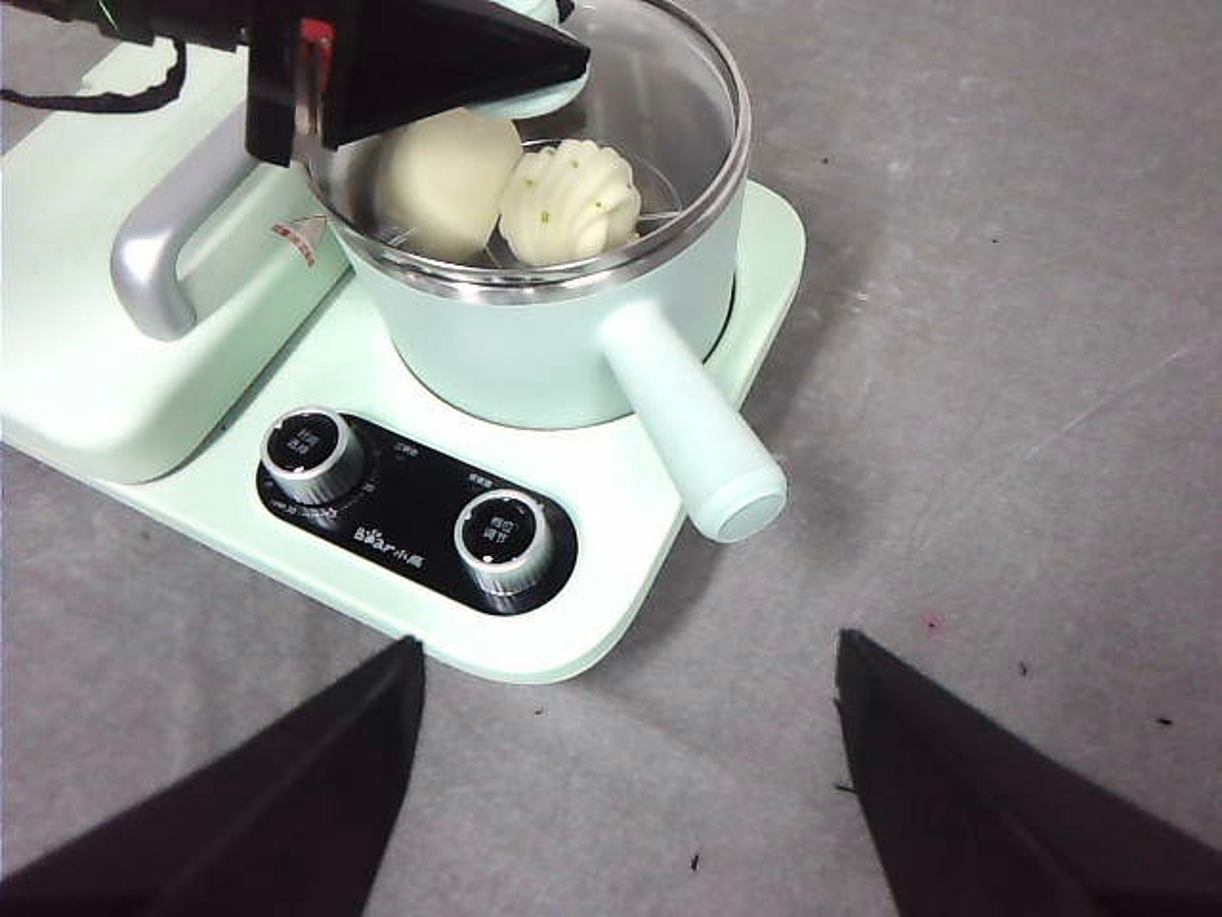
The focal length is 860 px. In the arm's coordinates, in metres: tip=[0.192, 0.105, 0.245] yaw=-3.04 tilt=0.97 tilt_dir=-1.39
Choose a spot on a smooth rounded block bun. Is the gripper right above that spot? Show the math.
Smooth rounded block bun: at (445, 176)
Where the gripper would land: (693, 891)
Gap right in the picture ≈ -0.080 m
Gap up in the picture ≈ 0.224 m
Picture right, in the arm's axes = (cos(yaw), sin(yaw)) = (cos(-3.04), sin(-3.04)) = (-0.995, -0.101)
Picture up, in the arm's axes = (-sin(yaw), cos(yaw)) = (0.101, -0.995)
Move = gap right × picture right + gap up × picture up = -0.080 × (-0.995, -0.101) + 0.224 × (0.101, -0.995) = (0.102, -0.215) m
Goal = tip + move = (0.192, 0.105) + (0.102, -0.215) = (0.294, -0.110) m
Length of the move = √(0.102² + (-0.215)²) = 0.238 m
Lined up (within 0.02 m)? 0.238 ≥ 0.02, so no
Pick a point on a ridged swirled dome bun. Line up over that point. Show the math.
Ridged swirled dome bun: at (569, 201)
Where the gripper would land: (693, 891)
Gap right in the picture ≈ -0.032 m
Gap up in the picture ≈ 0.214 m
Picture right, in the arm's axes = (cos(yaw), sin(yaw)) = (cos(-3.04), sin(-3.04)) = (-0.995, -0.101)
Picture up, in the arm's axes = (-sin(yaw), cos(yaw)) = (0.101, -0.995)
Move = gap right × picture right + gap up × picture up = -0.032 × (-0.995, -0.101) + 0.214 × (0.101, -0.995) = (0.053, -0.210) m
Goal = tip + move = (0.192, 0.105) + (0.053, -0.210) = (0.245, -0.105) m
Length of the move = √(0.053² + (-0.210)²) = 0.217 m
Lined up to begin with (within 0.02 m)? 0.217 ≥ 0.02, so no
